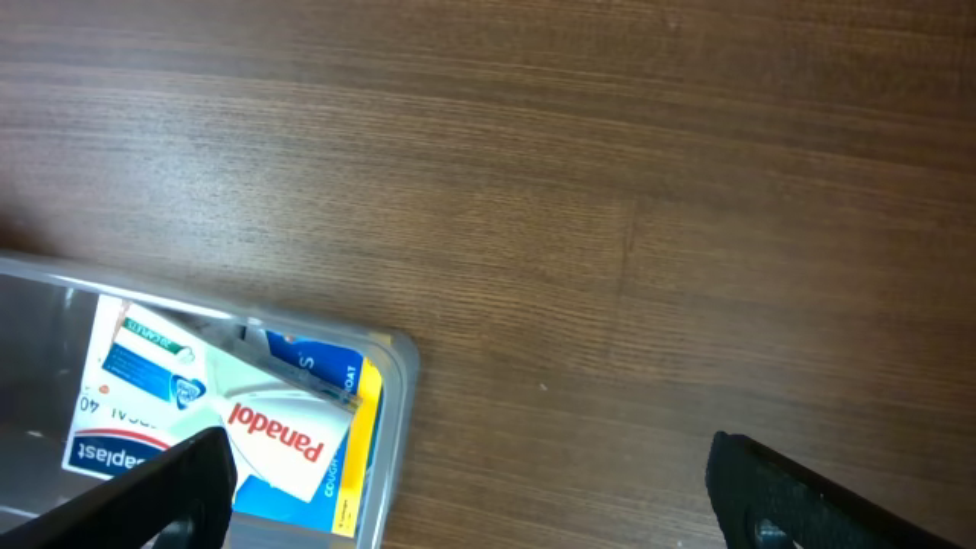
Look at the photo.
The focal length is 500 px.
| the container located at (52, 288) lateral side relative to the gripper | left |
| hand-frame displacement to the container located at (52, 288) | 274 mm to the left / 67 mm down / 204 mm forward |
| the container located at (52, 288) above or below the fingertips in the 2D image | above |
